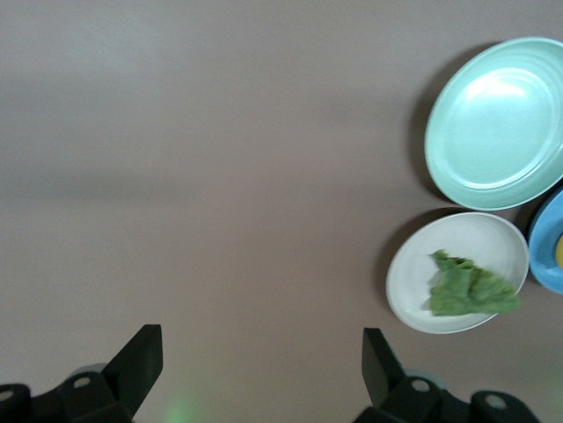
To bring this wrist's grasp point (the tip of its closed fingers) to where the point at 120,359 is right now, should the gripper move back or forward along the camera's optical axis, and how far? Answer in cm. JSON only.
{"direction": "back", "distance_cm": 4.4}

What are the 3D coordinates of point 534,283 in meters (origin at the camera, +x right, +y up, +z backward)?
(0.377, -0.102, -0.509)

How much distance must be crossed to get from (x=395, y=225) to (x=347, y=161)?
11.4cm

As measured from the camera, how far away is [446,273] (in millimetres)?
481

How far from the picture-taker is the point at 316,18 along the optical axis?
1.201 feet

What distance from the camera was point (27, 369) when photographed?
54.2cm

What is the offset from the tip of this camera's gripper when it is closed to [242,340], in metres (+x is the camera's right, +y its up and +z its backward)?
(-0.055, -0.134, -0.368)

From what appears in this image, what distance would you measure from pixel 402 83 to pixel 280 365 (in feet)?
1.483

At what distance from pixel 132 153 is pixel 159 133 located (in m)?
0.044

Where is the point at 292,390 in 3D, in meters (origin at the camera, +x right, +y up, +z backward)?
(0.014, -0.299, -0.578)

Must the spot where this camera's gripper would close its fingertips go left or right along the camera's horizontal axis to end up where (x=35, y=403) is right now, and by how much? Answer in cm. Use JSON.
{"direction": "left", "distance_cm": 6.6}

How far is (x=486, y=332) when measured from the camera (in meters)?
0.543

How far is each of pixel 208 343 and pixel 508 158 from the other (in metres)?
0.498

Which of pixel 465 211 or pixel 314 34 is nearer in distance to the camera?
pixel 314 34

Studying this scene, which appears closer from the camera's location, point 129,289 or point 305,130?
point 305,130

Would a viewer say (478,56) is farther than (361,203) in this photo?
No

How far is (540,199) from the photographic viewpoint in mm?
458

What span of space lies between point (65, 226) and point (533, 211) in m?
0.634

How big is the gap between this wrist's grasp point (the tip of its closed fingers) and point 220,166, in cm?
29.6

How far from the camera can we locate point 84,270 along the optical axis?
0.476m

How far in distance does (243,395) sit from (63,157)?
0.457 metres

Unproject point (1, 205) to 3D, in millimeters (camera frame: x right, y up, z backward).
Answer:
(-365, 12, -436)

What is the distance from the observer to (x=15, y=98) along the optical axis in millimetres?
387

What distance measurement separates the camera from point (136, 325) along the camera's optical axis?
516 millimetres

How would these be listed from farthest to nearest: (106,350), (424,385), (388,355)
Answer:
(106,350) > (388,355) > (424,385)

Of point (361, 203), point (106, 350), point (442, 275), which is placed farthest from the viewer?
point (106, 350)

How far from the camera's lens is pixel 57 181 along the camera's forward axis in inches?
16.75
